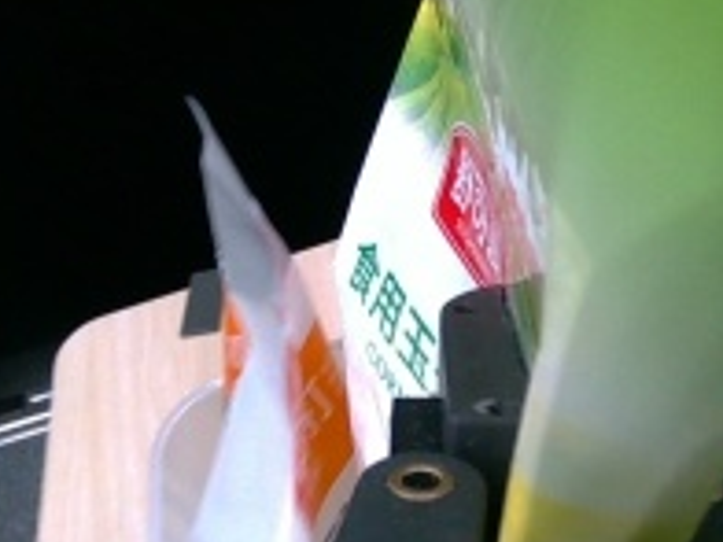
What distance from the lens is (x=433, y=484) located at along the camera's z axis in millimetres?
73

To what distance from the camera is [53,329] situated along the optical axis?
1154 mm

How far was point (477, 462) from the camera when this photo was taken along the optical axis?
0.079m

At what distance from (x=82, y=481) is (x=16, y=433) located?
1020 mm

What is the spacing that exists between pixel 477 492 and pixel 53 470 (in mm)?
375

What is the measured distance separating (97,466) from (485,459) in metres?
0.355

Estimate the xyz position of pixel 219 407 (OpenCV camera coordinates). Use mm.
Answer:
(-49, 48, 285)

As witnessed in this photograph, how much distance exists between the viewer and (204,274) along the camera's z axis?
459mm

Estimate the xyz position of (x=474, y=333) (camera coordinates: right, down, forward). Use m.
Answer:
(0.014, 0.008, 0.095)

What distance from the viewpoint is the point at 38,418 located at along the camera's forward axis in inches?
51.58

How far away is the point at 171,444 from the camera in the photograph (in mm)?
276

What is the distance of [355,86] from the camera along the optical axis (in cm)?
94.8

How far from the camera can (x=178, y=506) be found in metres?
0.267

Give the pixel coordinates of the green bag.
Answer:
(680, 219)
